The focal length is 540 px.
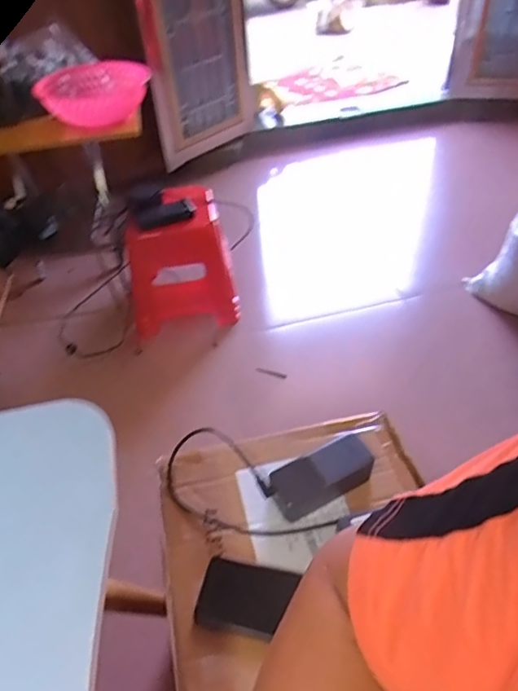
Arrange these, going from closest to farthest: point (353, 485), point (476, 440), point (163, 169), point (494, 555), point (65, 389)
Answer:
point (494, 555) → point (353, 485) → point (476, 440) → point (65, 389) → point (163, 169)

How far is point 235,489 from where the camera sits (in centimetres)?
70.7

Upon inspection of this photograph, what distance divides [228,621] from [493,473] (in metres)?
0.47

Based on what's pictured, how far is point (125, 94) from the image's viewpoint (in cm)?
164.4

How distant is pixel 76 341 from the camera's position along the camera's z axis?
163.3 centimetres

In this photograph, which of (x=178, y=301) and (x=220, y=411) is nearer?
(x=220, y=411)

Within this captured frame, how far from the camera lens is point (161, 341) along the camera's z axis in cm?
152.9

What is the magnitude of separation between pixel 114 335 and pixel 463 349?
1.00 metres

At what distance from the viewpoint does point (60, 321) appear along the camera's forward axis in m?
1.69

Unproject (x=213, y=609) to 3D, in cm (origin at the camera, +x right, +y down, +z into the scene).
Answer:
(-5.0, 29.5, 60.1)

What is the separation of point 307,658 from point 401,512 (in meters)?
0.09

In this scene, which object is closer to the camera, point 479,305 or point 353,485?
point 353,485

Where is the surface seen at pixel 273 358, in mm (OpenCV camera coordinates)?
(40, 36, 1524)

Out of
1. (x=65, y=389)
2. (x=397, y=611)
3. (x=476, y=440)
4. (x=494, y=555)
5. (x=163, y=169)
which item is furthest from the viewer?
(x=163, y=169)

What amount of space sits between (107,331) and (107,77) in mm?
858

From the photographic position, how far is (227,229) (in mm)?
1724

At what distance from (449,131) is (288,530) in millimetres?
2375

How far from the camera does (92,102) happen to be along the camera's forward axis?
157.8 centimetres

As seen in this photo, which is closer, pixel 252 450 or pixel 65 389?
pixel 252 450

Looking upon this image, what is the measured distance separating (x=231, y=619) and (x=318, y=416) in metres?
0.93

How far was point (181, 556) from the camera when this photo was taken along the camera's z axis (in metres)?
0.64

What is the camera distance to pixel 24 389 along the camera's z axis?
1.57 m

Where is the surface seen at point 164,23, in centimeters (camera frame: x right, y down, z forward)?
(-41.4, -140.5, 234.8)
